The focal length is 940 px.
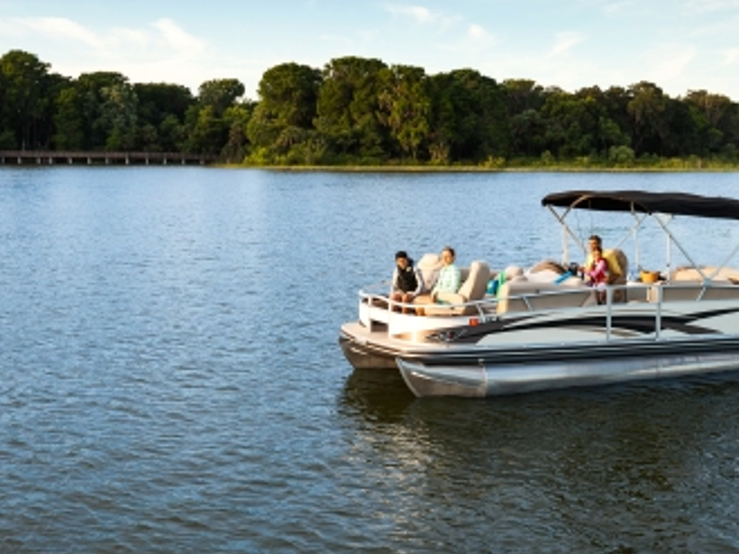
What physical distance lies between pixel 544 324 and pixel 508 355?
3.10ft

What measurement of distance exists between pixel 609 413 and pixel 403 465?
15.7 ft

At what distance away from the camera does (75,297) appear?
2994 cm

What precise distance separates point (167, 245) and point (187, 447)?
102 feet

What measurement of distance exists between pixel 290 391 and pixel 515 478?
6.13 meters

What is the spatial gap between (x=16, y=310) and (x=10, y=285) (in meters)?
5.24

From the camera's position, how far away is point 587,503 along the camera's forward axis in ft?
43.7

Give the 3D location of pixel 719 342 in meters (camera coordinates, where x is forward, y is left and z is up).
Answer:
(19.95, -7.38, -1.37)

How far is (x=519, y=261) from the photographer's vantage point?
40812mm

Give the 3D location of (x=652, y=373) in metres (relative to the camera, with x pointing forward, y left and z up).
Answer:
(19.44, -5.80, -1.97)

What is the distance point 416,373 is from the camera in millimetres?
17884

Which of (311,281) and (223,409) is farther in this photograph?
(311,281)

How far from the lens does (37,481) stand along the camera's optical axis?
45.0ft

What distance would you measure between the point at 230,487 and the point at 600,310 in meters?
8.62

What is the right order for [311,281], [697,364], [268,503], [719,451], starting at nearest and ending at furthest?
[268,503] → [719,451] → [697,364] → [311,281]

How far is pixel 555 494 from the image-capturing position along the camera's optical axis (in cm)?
1359

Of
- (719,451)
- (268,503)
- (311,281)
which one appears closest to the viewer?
(268,503)

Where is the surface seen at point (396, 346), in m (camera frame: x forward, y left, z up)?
(18.07, -0.51, -1.32)

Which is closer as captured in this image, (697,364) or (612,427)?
(612,427)

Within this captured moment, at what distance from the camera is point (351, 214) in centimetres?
6442

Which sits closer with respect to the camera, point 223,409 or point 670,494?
point 670,494

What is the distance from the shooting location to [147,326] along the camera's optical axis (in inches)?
990

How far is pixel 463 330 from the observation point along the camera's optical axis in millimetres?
17848
